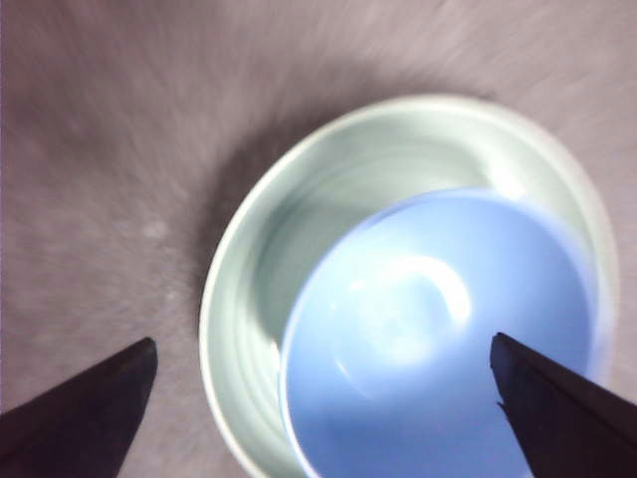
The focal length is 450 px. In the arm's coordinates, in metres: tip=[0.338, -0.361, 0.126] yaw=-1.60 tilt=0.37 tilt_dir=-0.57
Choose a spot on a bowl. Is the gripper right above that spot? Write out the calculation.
Bowl: at (438, 340)
Where the gripper would land: (291, 295)
Gap right in the image ≈ 0.077 m
Gap up in the image ≈ -0.028 m
Image right, in the arm's axes = (cos(yaw), sin(yaw)) = (cos(-1.60), sin(-1.60)) = (-0.029, -1.000)
Image up, in the arm's axes = (-sin(yaw), cos(yaw)) = (1.000, -0.029)
Move = gap right * image right + gap up * image up = 0.077 * (-0.029, -1.000) + (-0.028) * (1.000, -0.029) = (-0.030, -0.076) m
New position = tip + move = (0.338, -0.361) + (-0.030, -0.076) = (0.308, -0.437) m
Length of the move = sqrt((-0.030)^2 + (-0.076)^2) = 0.082 m
Lined up (within 0.02 m)? 0.082 >= 0.02, so no
